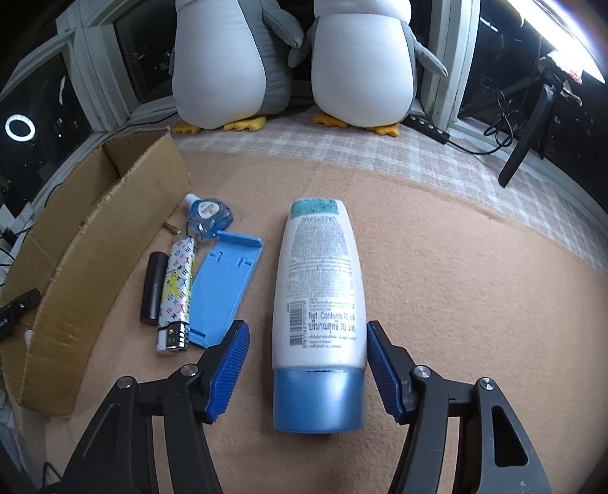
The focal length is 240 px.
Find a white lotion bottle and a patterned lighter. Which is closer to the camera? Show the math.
White lotion bottle: at (319, 333), depth ≈ 9.9 cm
Patterned lighter: at (174, 316), depth ≈ 12.0 cm
Comparison: 9.9 < 12.0
Closer: white lotion bottle
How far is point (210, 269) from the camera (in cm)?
14.9
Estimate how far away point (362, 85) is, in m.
0.184
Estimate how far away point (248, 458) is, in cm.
9.2
